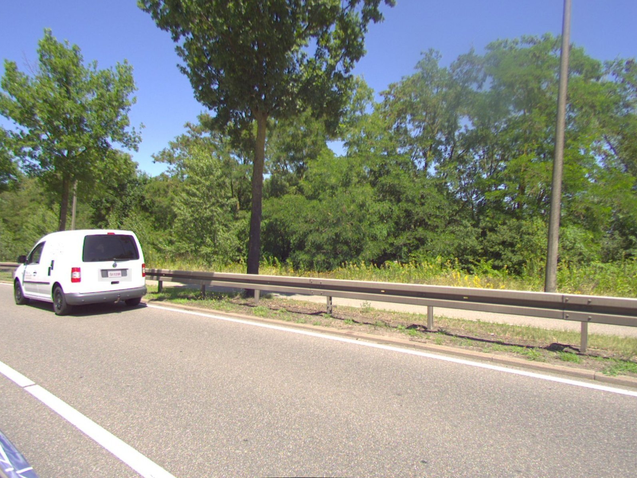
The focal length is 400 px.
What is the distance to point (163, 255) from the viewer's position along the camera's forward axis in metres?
8.29

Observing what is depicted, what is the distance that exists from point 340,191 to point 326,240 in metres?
3.70

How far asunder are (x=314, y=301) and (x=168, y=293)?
351 cm

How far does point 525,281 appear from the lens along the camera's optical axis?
47.4 ft

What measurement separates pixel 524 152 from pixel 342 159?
8.58 meters

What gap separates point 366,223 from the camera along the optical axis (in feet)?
62.0

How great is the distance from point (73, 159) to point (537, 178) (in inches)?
766

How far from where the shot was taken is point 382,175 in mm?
20829

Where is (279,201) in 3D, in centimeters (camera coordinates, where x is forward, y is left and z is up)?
(2426, 238, 221)

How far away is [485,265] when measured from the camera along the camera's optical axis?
17293 millimetres

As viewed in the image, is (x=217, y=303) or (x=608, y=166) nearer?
(x=217, y=303)

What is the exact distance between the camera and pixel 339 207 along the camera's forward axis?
19209 millimetres

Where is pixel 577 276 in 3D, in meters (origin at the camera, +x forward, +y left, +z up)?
(10.18, -6.50, -0.91)

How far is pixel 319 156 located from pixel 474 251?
397 inches

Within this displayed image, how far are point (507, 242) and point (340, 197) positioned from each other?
24.4 feet

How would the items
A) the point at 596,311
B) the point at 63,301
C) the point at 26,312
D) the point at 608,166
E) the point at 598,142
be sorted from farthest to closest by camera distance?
the point at 608,166
the point at 598,142
the point at 26,312
the point at 63,301
the point at 596,311

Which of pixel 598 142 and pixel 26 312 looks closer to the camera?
pixel 26 312

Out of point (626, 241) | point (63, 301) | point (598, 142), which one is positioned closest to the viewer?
point (63, 301)

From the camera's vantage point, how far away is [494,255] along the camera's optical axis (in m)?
17.5

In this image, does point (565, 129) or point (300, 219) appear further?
point (300, 219)

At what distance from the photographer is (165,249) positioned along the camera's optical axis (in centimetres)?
830

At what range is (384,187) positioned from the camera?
20224 mm

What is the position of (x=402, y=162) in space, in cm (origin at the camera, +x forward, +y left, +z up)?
(2111, -443, 391)
